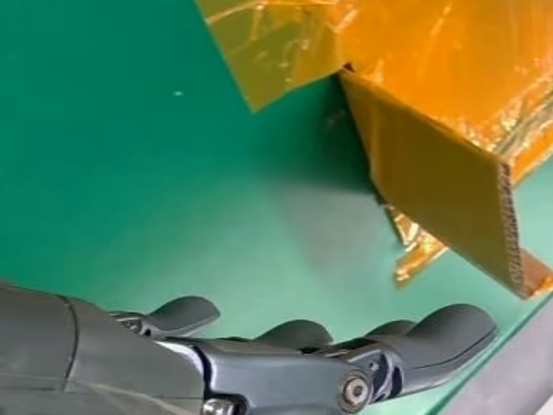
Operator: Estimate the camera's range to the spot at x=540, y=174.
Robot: It's 618 millimeters away.
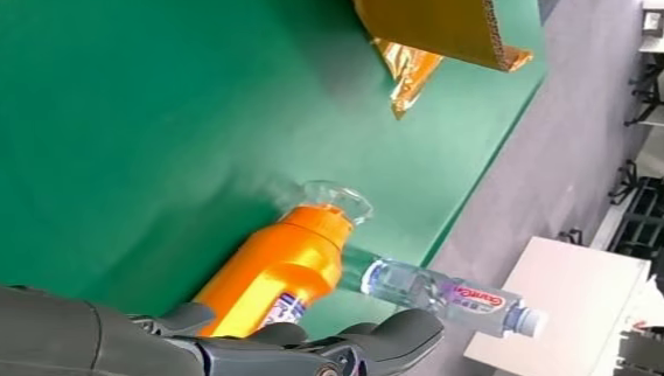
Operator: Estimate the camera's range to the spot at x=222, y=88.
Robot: It's 337 millimeters away.
